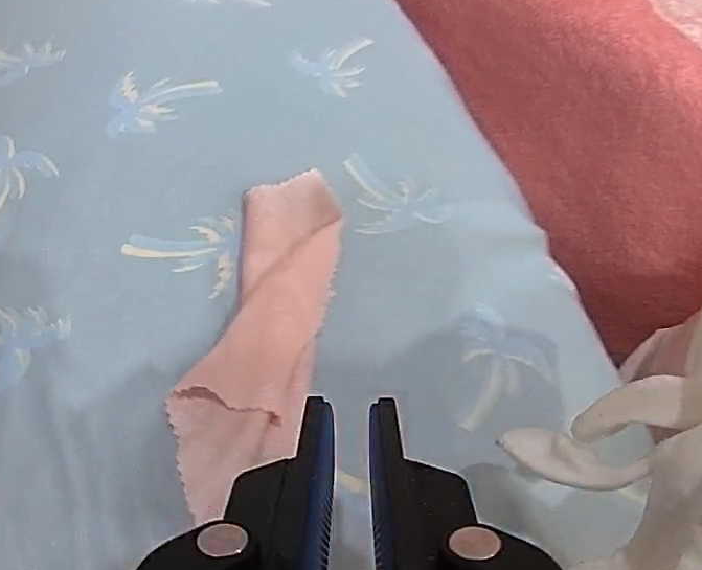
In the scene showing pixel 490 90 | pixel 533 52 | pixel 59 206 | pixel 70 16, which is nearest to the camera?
pixel 59 206

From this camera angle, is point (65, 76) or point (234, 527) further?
point (65, 76)

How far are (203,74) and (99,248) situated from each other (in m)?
0.11

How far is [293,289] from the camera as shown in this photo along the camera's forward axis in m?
0.23

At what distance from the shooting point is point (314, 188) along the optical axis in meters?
0.27

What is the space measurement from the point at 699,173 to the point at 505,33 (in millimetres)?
147

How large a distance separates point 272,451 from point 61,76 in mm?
207

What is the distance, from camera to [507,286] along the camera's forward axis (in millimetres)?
260

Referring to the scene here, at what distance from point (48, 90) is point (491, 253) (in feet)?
0.71

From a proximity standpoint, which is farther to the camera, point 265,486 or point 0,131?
point 0,131

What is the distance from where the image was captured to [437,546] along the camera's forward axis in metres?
0.08

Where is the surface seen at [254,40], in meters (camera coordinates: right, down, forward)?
(-0.050, -0.127, 0.315)

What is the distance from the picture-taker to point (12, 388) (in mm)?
197

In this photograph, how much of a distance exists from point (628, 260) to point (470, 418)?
22.2 centimetres

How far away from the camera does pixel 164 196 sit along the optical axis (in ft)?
0.83

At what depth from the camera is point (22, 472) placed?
0.18 meters

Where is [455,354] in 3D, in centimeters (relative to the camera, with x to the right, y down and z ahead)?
(3.9, 2.6, 23.9)

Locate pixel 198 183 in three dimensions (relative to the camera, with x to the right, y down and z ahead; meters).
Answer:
(-0.063, -0.042, 0.259)

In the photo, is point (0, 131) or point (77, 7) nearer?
point (0, 131)

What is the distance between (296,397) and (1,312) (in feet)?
0.37

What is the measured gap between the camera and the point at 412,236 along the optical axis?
26.5cm

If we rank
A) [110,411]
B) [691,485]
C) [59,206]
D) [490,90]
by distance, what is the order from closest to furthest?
1. [691,485]
2. [110,411]
3. [59,206]
4. [490,90]

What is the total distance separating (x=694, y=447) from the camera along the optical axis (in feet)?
0.39
